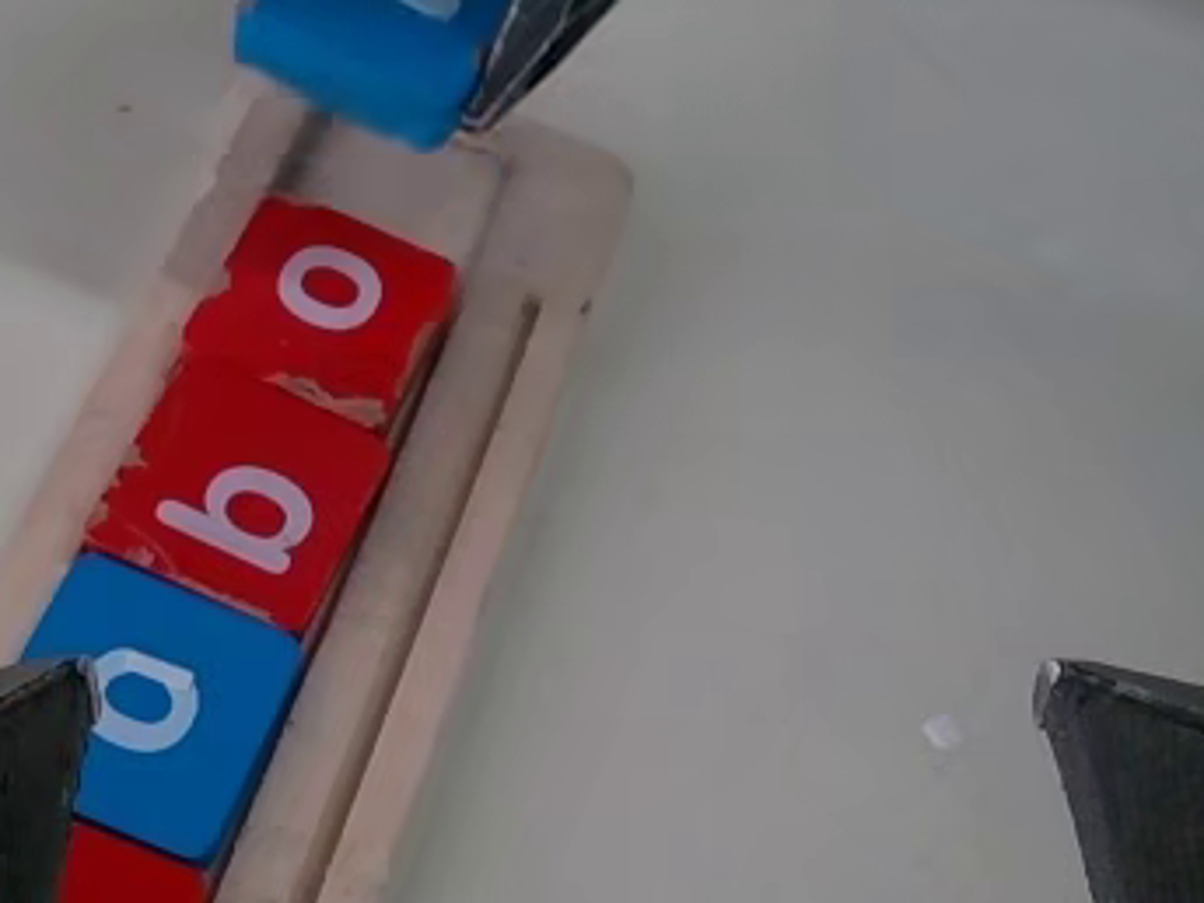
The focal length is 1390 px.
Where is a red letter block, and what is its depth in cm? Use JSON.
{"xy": [330, 306], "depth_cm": 19.7}
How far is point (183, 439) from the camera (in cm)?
18.5
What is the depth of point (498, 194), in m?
0.216
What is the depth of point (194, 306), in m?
0.195
